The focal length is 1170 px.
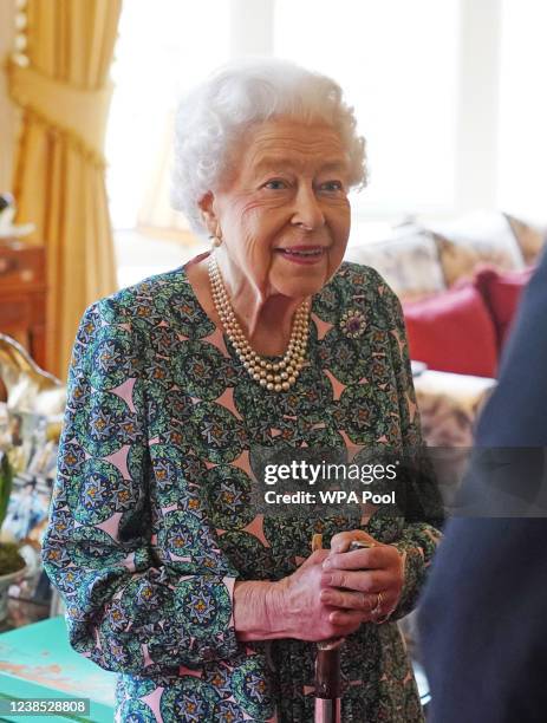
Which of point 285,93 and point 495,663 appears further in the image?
point 285,93

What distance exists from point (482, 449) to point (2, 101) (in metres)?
4.14

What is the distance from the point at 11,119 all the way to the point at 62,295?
0.70 metres

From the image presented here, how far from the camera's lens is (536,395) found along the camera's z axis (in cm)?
52

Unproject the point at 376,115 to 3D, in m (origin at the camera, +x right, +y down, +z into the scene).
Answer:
(0.50, -1.20, 5.71)

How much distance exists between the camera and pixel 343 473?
4.78 feet

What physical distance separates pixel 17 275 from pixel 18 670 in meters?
2.56

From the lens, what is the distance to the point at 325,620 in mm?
1277

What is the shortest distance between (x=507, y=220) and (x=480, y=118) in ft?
4.58

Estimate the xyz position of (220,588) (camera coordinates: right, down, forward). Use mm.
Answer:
(-60, 255, 1312)

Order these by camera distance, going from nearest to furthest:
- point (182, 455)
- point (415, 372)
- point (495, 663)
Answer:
1. point (495, 663)
2. point (182, 455)
3. point (415, 372)

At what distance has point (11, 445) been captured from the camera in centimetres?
204

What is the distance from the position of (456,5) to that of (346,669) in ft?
17.0

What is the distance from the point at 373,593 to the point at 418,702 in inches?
10.5

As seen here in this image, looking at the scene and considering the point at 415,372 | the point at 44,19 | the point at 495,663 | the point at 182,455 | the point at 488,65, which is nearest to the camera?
the point at 495,663

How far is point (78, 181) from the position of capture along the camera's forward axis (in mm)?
4492

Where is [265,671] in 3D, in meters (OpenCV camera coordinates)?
(-0.01, 0.35, 1.34)

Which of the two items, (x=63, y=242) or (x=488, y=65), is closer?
(x=63, y=242)

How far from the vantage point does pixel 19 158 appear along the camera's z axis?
14.5 ft

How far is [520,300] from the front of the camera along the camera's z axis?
565 mm

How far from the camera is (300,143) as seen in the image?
1402 millimetres

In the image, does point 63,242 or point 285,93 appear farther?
point 63,242

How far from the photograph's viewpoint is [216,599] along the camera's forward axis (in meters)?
1.31
